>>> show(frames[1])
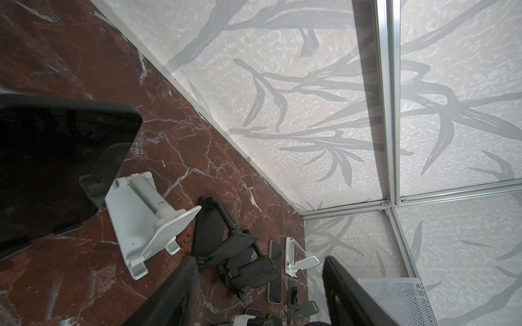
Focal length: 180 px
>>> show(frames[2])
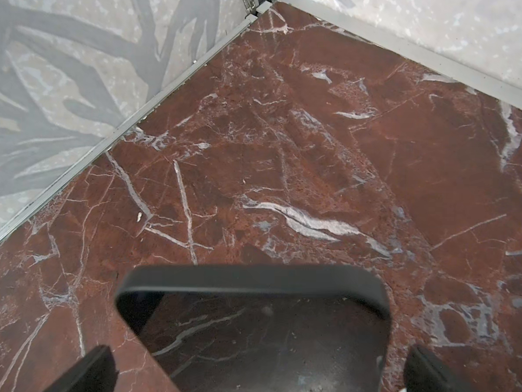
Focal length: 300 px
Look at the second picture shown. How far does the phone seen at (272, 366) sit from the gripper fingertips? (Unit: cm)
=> 0.9
